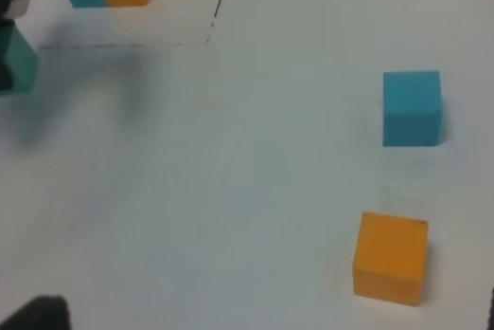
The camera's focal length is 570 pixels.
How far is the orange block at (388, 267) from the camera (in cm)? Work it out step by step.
Real size: about 5.3 cm
Endpoints: (383, 300), (396, 217)
Size in the image = sqrt((396 - 383)^2 + (300 - 217)^2) = 84 px
Distance from the camera = focal length * real size / size in the image = 570 * 5.3 / 84 = 36.0 cm
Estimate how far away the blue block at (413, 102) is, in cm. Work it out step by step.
Real size: about 5.5 cm
Endpoints: (413, 72), (413, 146)
Size in the image = 146 - 72 = 74 px
Distance from the camera = focal length * real size / size in the image = 570 * 5.5 / 74 = 42.4 cm
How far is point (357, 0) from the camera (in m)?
0.558
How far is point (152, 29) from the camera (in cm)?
58.1
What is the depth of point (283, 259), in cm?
39.7
